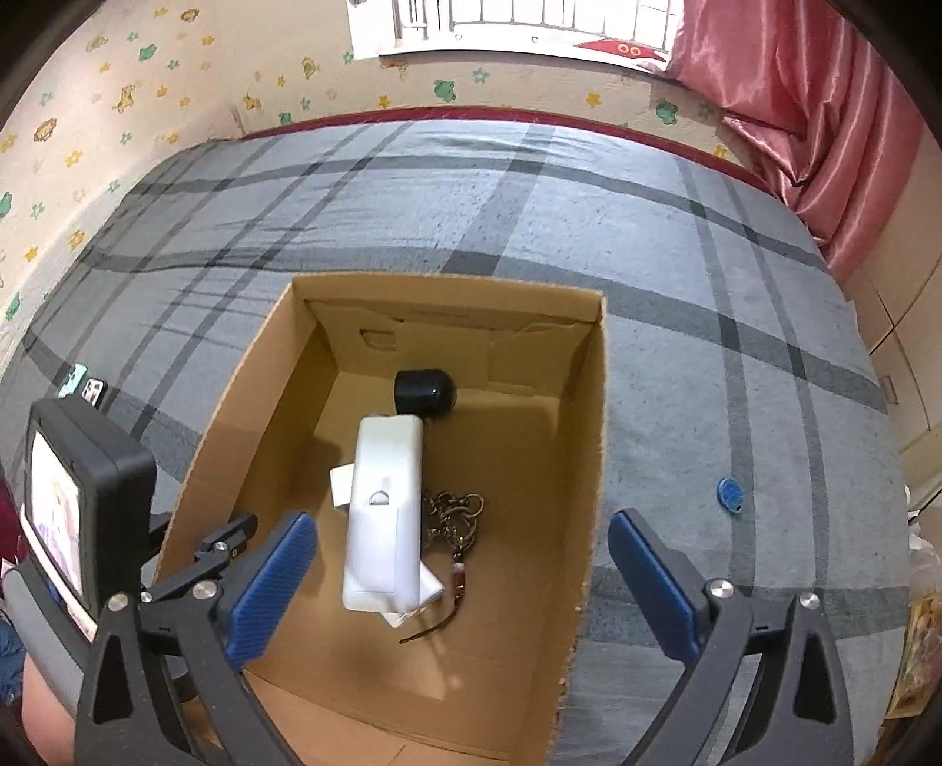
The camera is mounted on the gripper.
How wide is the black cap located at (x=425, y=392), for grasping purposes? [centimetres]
4.6 cm
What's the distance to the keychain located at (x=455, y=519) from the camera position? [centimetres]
24.5 cm
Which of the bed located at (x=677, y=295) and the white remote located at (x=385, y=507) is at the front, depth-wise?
the white remote
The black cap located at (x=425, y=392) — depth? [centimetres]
26.3 cm
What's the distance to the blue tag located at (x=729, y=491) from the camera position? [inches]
9.4 in
